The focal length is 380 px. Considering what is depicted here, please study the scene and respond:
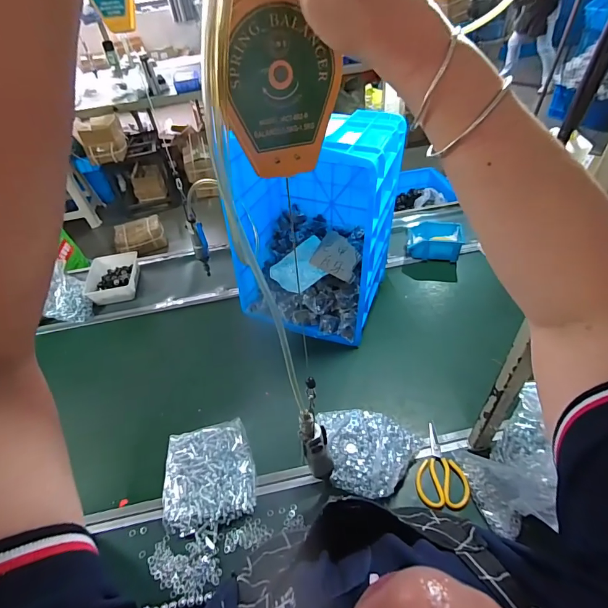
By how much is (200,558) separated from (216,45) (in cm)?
85.6

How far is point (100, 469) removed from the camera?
1104mm

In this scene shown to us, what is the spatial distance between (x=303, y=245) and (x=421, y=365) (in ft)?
1.577

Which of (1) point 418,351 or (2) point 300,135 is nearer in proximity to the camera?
(2) point 300,135

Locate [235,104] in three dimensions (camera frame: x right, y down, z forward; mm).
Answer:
(-49, -143, 273)

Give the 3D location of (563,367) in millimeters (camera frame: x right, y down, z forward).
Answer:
(177, 43, 259)

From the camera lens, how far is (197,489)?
817mm

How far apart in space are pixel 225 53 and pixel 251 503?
31.99 inches

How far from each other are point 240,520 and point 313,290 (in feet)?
1.965

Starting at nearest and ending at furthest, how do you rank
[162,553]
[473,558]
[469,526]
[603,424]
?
[603,424] → [473,558] → [469,526] → [162,553]

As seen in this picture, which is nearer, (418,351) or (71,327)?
(418,351)

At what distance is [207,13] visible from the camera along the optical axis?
23.5 centimetres

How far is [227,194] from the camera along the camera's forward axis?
980 mm

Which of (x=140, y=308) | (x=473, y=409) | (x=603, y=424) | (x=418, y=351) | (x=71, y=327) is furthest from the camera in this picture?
(x=140, y=308)

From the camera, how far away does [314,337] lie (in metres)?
1.114

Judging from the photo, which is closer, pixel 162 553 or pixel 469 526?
pixel 469 526

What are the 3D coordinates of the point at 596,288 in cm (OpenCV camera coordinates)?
(18.0, -1.0, 23.3)

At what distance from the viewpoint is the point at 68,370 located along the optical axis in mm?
1142

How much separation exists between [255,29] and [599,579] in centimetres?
37.7

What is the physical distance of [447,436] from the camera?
88.6 cm

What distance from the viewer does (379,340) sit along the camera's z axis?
1.086m

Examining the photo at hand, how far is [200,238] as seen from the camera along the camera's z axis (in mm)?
1074

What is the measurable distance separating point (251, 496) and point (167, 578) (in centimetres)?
20.8
